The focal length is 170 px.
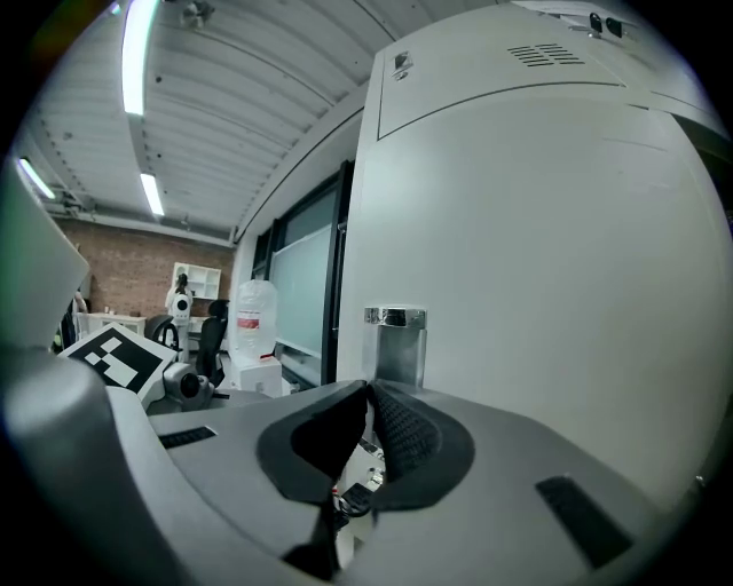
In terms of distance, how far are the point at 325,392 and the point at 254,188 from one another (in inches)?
123.87

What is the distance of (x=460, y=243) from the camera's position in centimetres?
10.8

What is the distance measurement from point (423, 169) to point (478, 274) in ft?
0.305

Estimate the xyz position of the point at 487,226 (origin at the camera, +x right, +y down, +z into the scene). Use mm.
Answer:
(80, -47, 100)

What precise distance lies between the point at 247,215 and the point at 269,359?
3.019 metres

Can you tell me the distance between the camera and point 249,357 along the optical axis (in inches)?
37.30

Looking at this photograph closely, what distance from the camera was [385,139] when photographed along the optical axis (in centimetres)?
14.7

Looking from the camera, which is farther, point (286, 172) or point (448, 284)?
point (286, 172)

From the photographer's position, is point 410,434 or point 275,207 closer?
point 410,434

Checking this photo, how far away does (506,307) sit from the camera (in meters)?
0.091

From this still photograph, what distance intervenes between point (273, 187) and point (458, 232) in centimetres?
260.2

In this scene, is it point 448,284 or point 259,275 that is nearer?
point 448,284

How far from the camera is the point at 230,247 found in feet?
11.491

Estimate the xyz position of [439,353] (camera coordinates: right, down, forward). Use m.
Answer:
(0.046, 0.038, 0.106)

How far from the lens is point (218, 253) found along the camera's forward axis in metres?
3.304

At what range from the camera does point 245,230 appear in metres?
3.003

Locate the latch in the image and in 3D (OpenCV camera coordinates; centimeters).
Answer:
(395, 338), at (1.9, 3.1, 12.1)

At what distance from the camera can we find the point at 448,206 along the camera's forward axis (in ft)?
0.373
